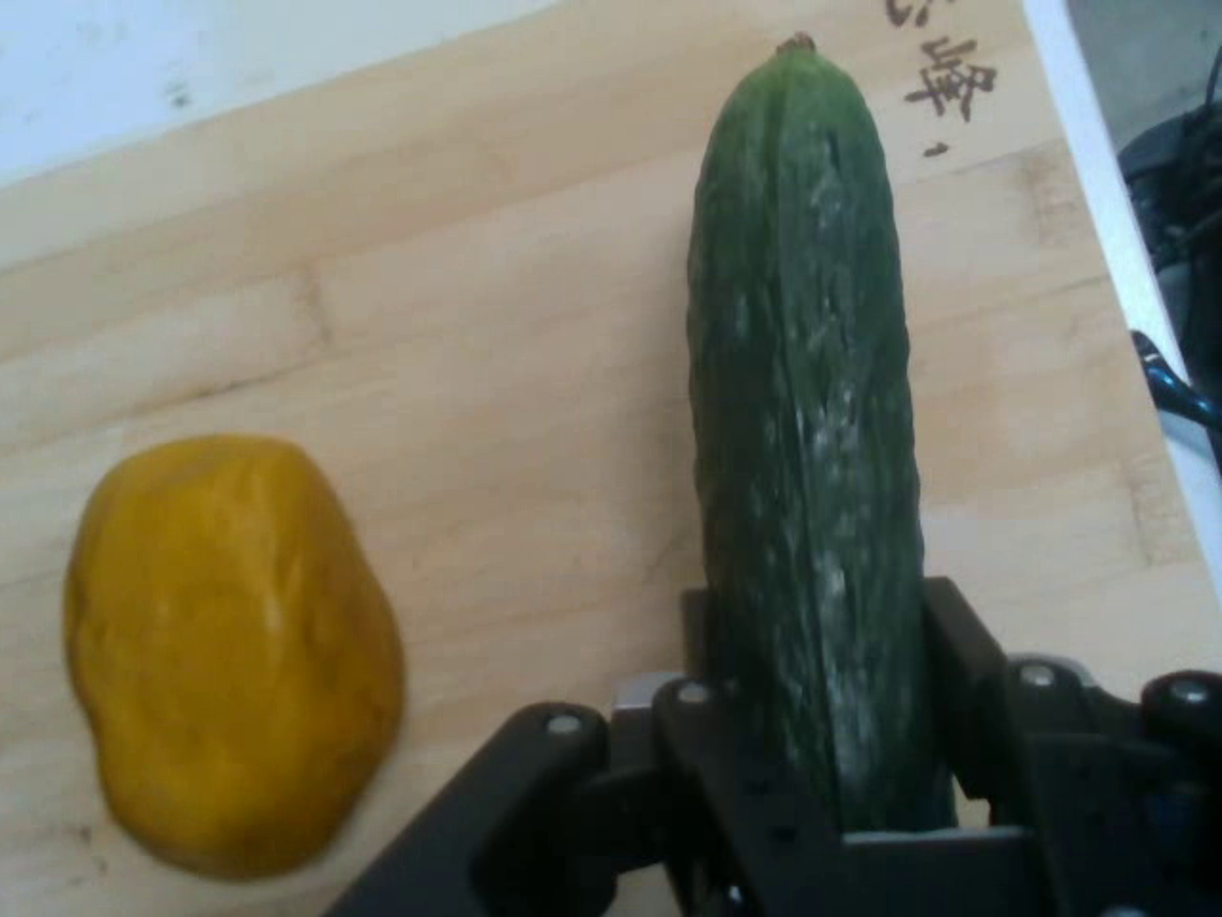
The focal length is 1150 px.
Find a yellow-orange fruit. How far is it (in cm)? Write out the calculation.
Pixel: (230, 650)
Edge pixels: (170, 442), (298, 866)
Span in pixels = sqrt((298 - 170)^2 + (866 - 442)^2) = 443 px
True span: about 9.1 cm
Depth = focal length * true span / span in pixels = 1150 * 9.1 / 443 = 23.6 cm
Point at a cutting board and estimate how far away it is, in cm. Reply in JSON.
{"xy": [518, 383], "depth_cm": 27.3}
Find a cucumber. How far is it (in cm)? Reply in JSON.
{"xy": [812, 440], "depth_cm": 16.5}
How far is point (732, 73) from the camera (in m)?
0.27
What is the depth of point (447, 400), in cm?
27.6
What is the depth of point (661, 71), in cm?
27.6
